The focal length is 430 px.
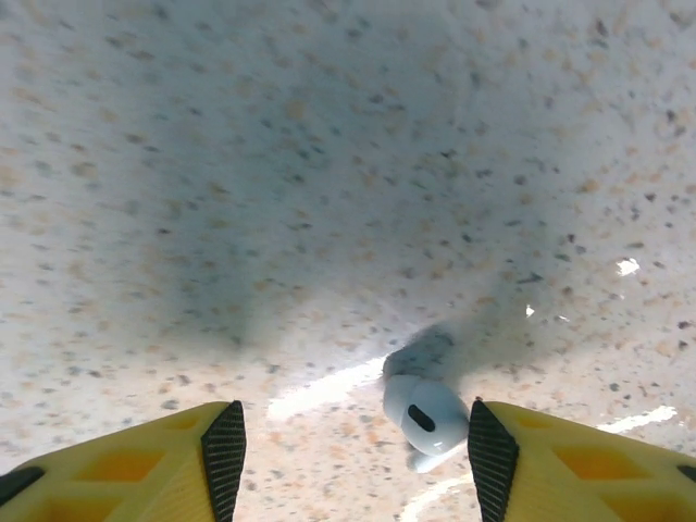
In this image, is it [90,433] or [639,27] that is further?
[90,433]

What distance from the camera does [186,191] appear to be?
0.302 feet

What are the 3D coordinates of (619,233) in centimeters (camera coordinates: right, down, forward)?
(5.7, -0.7, 9.0)

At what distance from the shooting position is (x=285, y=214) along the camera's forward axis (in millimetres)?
92

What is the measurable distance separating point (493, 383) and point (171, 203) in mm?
87

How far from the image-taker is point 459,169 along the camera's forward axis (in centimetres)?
8.7

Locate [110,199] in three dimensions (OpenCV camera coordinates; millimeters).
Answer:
(-53, -15, 94)

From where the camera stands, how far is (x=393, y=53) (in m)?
0.08

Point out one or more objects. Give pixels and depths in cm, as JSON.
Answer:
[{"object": "white earbud", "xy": [426, 418], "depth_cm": 9.5}]

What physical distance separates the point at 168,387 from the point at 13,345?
0.04 m

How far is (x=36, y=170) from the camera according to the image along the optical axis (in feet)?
0.30

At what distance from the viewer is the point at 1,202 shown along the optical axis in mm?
95

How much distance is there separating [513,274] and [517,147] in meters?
0.03

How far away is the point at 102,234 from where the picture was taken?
97 millimetres

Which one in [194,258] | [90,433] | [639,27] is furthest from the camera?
[90,433]

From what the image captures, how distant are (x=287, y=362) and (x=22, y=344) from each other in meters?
0.07

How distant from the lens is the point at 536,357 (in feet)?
0.34

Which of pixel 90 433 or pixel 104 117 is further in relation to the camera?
pixel 90 433
